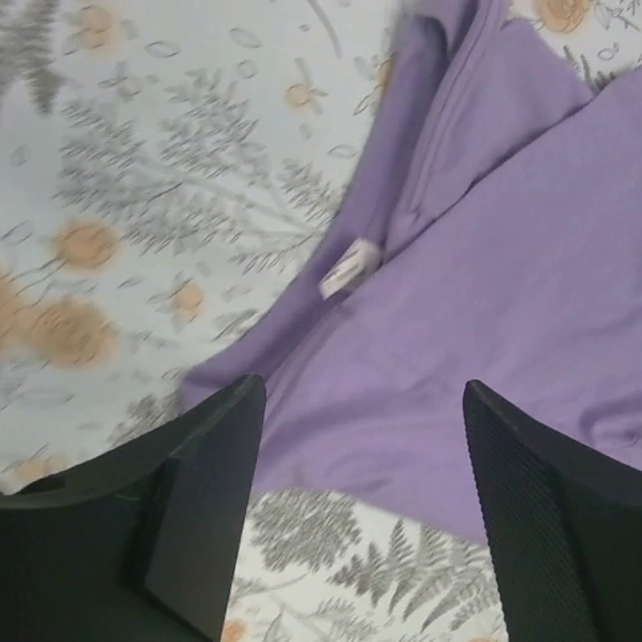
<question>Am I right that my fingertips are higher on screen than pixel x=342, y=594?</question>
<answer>Yes</answer>
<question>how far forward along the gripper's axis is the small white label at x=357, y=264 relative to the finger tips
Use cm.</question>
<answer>9 cm</answer>
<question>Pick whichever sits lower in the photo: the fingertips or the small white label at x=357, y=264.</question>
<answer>The fingertips</answer>
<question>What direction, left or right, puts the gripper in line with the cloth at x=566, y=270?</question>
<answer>Right</answer>
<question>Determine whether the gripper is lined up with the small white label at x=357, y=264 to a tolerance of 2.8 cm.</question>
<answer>No</answer>
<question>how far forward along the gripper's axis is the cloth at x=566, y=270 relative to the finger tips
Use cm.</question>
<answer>12 cm</answer>
